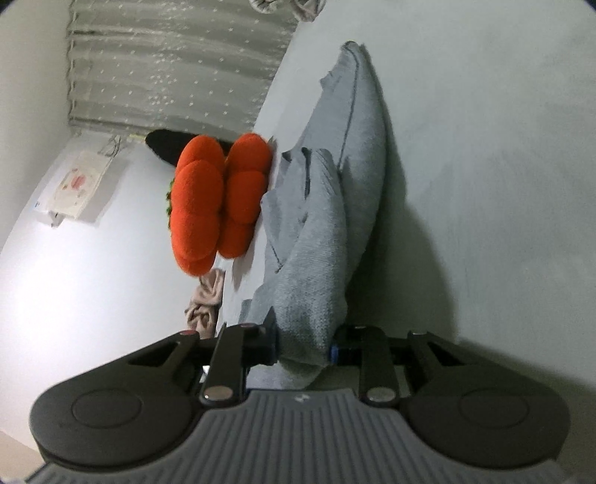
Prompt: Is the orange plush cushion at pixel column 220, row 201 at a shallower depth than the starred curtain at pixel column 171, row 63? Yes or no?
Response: yes

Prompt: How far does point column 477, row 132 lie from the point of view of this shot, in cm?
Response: I'd say 11.7 cm.

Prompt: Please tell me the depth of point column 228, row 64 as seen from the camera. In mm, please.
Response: That's 1828 mm.

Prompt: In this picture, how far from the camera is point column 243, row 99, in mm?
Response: I'd estimate 2116 mm.

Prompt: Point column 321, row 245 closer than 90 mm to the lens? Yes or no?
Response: no

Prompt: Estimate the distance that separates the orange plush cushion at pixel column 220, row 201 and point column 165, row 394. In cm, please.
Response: Estimated: 58.0 cm.

